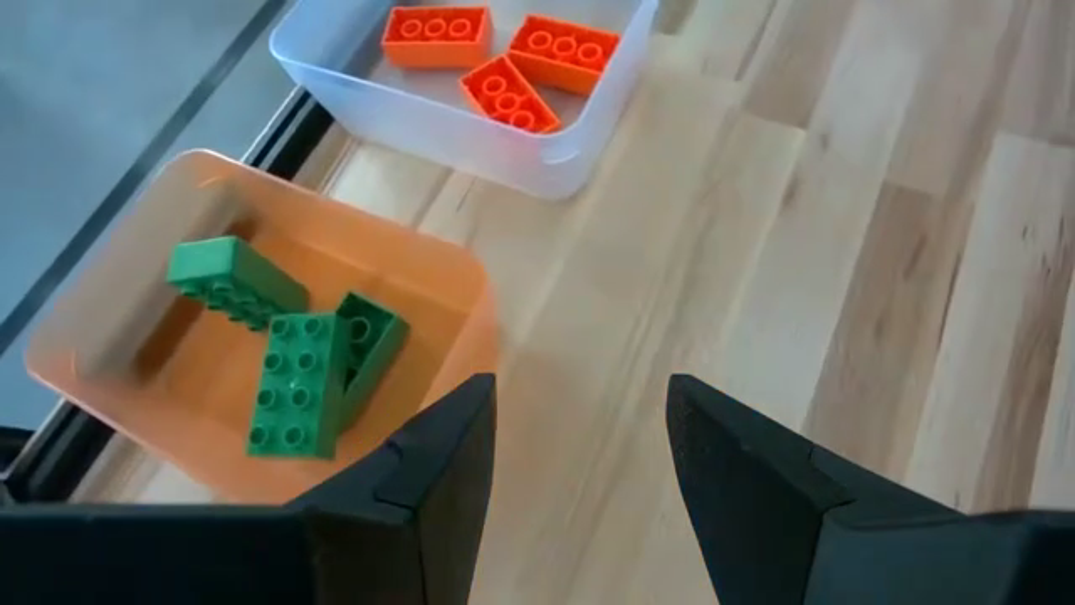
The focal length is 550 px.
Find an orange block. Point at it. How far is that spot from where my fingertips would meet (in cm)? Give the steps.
Where the fingertips would meet: pixel (592, 403), depth ≈ 11.0 cm
Orange block: pixel (439, 39), depth ≈ 33.3 cm
Ahead = object depth - fingertip depth = 33.3 - 11.0 = 22.3 cm
Right of the fingertips ≈ -7.3 cm
Down from the fingertips ≈ -18.4 cm
Straight-line distance = sqrt(ahead^2 + right^2 + down^2) = sqrt(22.3^2 + (-7.3)^2 + (-18.4)^2) = 29.8 cm
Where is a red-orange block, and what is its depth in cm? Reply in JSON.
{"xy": [561, 51], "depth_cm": 31.9}
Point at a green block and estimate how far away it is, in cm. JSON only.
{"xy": [222, 274], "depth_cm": 23.9}
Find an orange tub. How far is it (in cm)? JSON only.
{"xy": [146, 358], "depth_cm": 29.0}
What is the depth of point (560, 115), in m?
0.319
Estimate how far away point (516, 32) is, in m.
0.322
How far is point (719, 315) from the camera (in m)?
0.264
